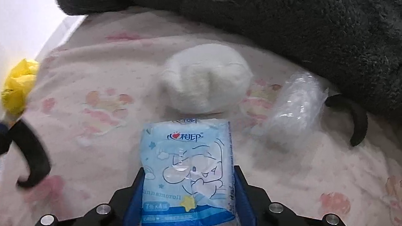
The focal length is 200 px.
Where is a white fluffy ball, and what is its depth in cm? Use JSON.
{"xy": [204, 79], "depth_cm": 13.0}
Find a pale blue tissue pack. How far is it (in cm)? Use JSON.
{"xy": [190, 178], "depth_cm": 10.5}
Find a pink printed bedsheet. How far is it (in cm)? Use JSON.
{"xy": [112, 62], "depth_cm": 20.0}
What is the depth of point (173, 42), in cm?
19.6
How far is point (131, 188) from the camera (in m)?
0.09
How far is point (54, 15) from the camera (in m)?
1.07
